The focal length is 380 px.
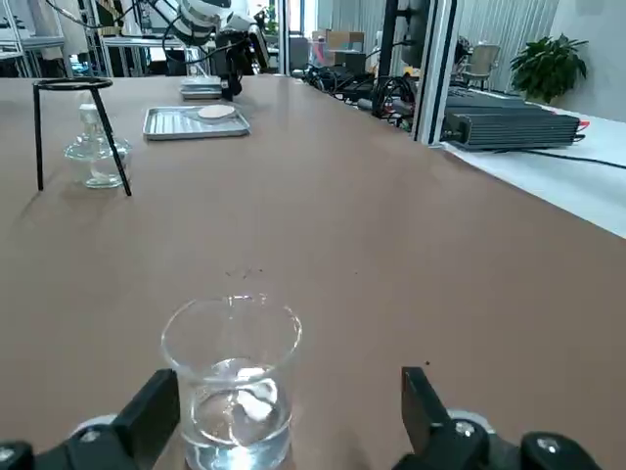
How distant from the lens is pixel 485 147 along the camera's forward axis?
0.722 metres

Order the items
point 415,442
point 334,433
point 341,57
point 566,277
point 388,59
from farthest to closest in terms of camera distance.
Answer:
1. point 341,57
2. point 388,59
3. point 566,277
4. point 334,433
5. point 415,442

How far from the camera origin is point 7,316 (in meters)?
0.268

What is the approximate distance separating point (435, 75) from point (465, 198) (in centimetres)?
26.5

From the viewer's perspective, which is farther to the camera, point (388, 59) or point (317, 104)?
point (388, 59)

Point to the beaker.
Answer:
[232, 377]

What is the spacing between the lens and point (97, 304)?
28.3cm

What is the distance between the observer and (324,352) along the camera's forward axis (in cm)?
24.8

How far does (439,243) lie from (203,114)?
647 mm

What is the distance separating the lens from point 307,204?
0.458 m

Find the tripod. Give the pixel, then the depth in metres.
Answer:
(39, 127), 0.442 metres

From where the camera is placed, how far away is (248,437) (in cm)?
17.9

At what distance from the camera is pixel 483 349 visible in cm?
25.5

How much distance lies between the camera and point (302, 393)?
0.220 meters

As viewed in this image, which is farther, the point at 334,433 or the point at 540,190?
the point at 540,190

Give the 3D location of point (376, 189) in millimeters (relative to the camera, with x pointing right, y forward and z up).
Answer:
(83, 507, 63)

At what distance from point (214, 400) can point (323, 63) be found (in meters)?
1.621

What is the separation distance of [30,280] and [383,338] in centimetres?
28.5

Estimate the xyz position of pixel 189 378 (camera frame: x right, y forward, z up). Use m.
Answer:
(-0.065, 0.198, -0.074)
